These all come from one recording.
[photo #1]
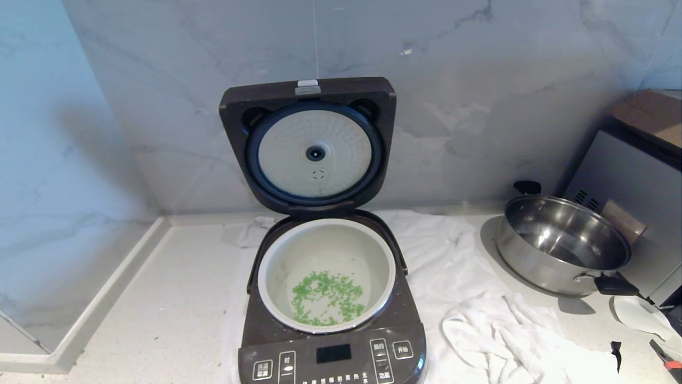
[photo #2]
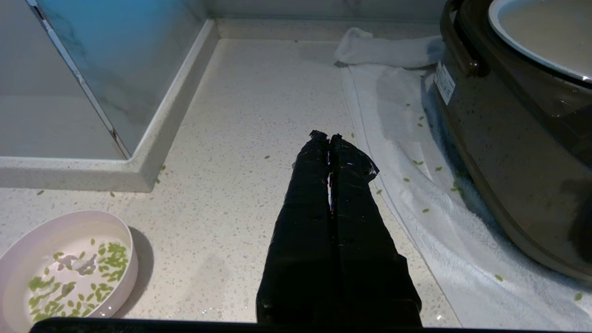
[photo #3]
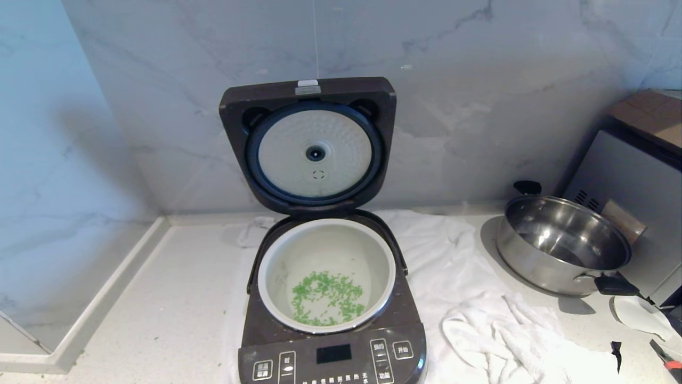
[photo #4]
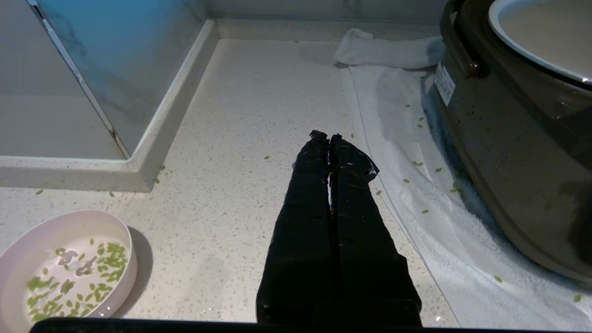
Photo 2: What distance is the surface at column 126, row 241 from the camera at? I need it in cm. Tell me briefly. About 31.4 cm.
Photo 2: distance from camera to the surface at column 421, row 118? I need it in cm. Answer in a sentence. I'd say 47.6 cm.
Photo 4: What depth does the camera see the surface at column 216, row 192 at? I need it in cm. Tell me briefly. Close to 38.3 cm.
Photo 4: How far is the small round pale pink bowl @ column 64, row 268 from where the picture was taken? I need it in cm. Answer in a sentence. The camera is 29.9 cm from the small round pale pink bowl @ column 64, row 268.
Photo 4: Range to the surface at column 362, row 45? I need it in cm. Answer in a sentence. It's about 58.7 cm away.
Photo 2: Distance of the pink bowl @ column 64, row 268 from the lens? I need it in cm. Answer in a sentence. The depth is 30.0 cm.
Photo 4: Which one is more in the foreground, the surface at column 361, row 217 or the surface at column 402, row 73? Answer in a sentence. That's the surface at column 361, row 217.
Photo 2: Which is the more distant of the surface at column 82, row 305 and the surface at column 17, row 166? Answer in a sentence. It's the surface at column 17, row 166.
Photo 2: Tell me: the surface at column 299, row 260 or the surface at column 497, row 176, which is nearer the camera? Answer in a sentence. The nearer one is the surface at column 299, row 260.
